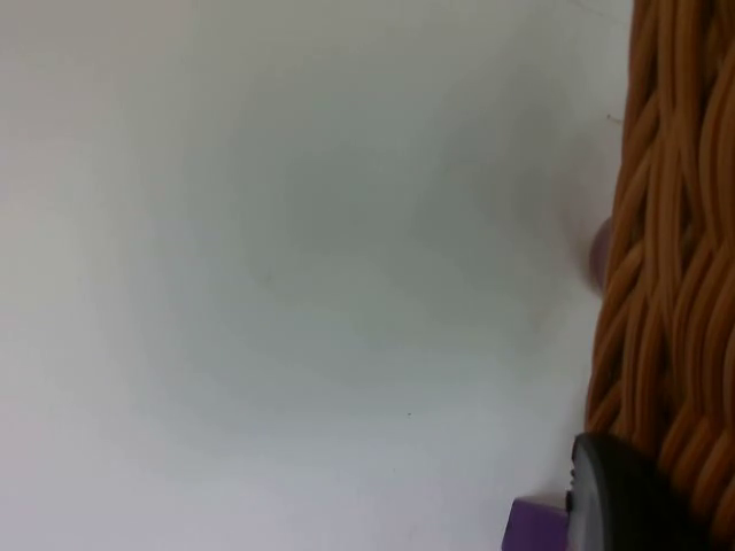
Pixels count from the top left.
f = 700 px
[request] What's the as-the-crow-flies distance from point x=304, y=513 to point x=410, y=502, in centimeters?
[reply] 5.6 cm
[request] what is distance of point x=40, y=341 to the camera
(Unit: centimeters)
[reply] 29.2 cm
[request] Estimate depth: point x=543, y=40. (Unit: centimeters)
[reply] 37.9 cm
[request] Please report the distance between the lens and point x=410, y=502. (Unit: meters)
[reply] 0.360 m
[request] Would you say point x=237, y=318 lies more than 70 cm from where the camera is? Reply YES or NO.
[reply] NO
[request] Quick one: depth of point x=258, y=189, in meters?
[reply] 0.324 m
